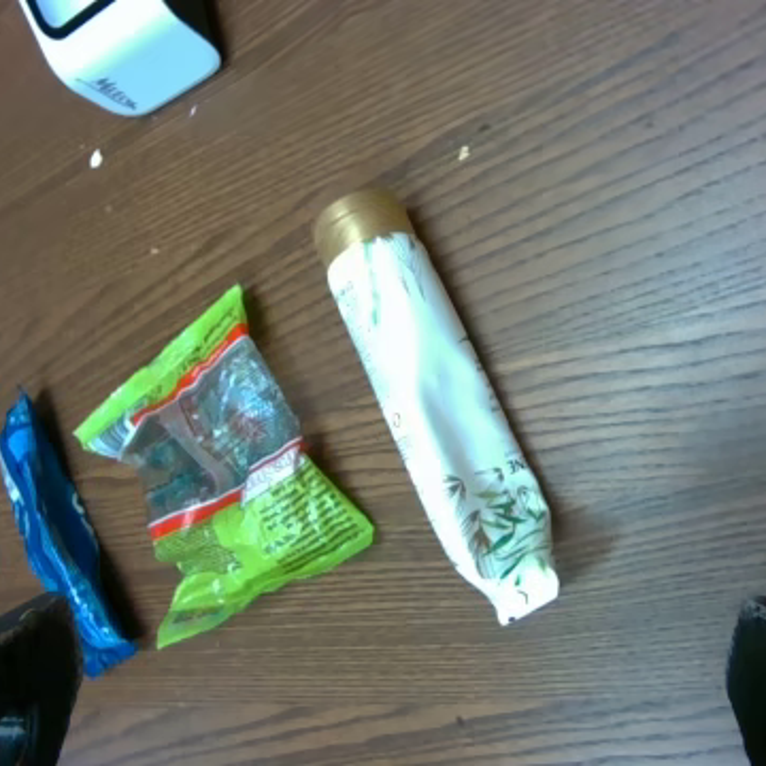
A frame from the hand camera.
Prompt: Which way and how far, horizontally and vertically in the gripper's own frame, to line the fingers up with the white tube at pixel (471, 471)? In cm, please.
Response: To line the gripper up with the white tube at pixel (471, 471) in its own frame, it should move 3.0 cm right and 9.0 cm down.

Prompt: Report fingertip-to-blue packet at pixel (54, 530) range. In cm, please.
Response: About 42.8 cm from the blue packet at pixel (54, 530).

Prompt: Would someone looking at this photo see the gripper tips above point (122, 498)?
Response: No.

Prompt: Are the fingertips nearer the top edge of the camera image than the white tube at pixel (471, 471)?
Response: No.

